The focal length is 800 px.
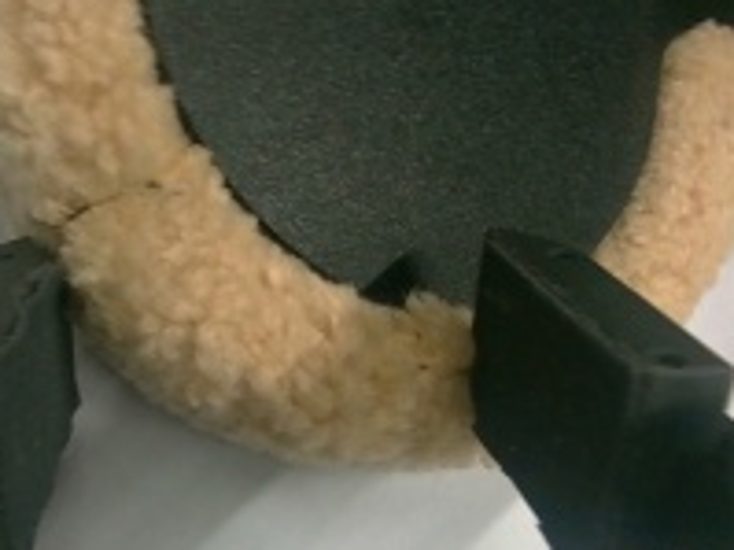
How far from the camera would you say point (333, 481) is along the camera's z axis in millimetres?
122

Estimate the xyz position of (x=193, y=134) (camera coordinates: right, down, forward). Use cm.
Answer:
(-2.0, -1.6, 8.9)

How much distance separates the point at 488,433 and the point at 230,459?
0.040 m

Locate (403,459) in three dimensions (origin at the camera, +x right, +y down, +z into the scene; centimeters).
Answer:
(0.4, 2.2, 9.8)

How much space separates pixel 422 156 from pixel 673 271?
0.140ft

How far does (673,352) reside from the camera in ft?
0.249

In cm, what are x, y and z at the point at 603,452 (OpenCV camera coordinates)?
(2.1, 1.6, 7.6)

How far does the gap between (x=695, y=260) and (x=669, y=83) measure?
2.9cm

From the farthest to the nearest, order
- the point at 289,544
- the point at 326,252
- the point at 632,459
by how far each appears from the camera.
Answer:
1. the point at 289,544
2. the point at 326,252
3. the point at 632,459

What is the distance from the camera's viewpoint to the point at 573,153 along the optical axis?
11.8 cm

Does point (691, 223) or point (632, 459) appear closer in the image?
point (632, 459)

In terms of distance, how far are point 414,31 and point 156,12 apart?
34 mm

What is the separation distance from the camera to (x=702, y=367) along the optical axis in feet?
0.242

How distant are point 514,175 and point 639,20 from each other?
39 mm

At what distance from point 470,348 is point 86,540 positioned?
5.6cm

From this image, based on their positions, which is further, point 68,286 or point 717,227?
point 717,227

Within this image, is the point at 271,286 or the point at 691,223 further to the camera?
the point at 691,223

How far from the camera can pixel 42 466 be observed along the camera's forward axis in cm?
7.4

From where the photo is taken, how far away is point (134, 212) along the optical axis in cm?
8.3

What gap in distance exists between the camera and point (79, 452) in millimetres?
103

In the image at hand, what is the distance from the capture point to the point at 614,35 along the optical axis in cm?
12.7

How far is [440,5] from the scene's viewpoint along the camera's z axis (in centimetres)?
10.8

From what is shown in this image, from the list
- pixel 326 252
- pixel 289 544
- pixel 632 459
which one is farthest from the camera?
pixel 289 544
